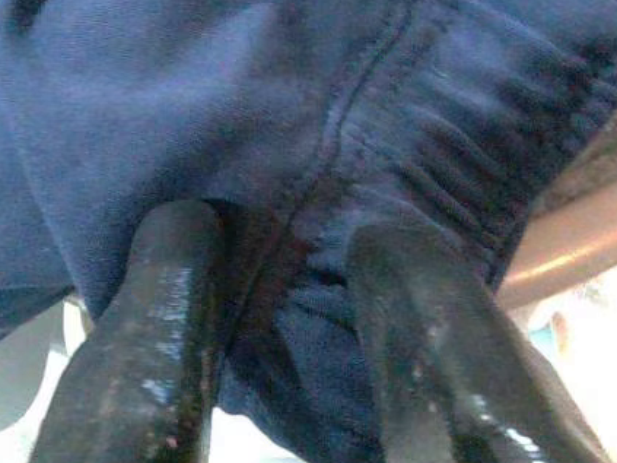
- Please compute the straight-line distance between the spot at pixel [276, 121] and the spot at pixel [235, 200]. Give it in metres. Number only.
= 0.016
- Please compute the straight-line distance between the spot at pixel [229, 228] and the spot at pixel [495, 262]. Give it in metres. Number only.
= 0.053
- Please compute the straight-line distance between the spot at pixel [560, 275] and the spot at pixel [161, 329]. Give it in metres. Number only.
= 0.099
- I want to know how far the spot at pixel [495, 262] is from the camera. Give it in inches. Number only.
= 4.7
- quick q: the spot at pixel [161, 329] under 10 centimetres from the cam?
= yes
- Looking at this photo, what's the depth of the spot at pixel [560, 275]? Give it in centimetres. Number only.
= 13.2
